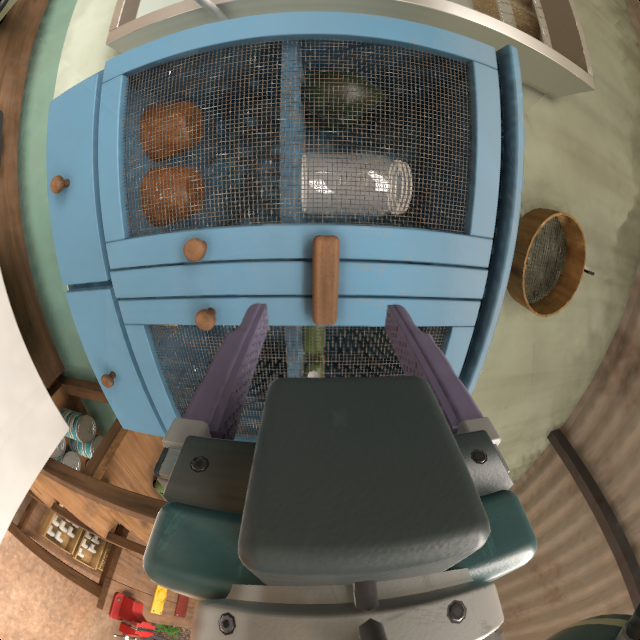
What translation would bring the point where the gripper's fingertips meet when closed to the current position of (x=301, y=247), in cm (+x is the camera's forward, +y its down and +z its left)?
(5.8, -5.9, 2.0)

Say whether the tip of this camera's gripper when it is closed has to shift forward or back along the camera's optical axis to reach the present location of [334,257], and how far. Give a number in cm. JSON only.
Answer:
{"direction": "forward", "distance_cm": 4.6}

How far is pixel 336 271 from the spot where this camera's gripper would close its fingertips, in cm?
6.5

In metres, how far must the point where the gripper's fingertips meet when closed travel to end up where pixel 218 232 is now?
0.13

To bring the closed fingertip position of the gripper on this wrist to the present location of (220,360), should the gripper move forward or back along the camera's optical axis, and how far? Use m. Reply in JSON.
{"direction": "back", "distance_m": 0.061}

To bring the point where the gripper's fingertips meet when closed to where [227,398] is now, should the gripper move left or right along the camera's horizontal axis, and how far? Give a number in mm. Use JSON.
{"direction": "left", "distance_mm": 37}

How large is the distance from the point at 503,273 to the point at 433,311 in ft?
0.28

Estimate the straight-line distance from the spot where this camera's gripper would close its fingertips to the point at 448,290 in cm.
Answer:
14.5

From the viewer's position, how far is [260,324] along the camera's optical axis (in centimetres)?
14.5

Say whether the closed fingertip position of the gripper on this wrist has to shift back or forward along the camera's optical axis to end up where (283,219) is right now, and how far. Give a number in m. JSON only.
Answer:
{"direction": "forward", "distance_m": 0.062}

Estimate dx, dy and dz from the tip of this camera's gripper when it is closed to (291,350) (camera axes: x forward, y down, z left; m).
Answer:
(0.123, 0.035, 0.035)

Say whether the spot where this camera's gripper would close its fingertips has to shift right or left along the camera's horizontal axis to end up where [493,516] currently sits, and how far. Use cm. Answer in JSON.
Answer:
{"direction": "right", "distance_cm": 3.1}

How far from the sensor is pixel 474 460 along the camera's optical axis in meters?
0.05

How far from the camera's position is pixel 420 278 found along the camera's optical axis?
239mm

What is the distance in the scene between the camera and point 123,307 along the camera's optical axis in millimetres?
249

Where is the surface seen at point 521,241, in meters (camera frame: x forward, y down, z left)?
(0.386, -0.143, -0.366)

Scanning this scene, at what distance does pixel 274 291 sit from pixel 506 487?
0.743 feet

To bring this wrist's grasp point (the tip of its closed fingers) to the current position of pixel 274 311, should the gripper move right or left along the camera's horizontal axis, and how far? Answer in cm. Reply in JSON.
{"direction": "left", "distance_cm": 4.7}

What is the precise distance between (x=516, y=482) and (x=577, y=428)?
1.523 ft

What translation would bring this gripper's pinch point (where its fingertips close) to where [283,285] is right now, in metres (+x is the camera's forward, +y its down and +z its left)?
(0.073, -0.028, 0.037)
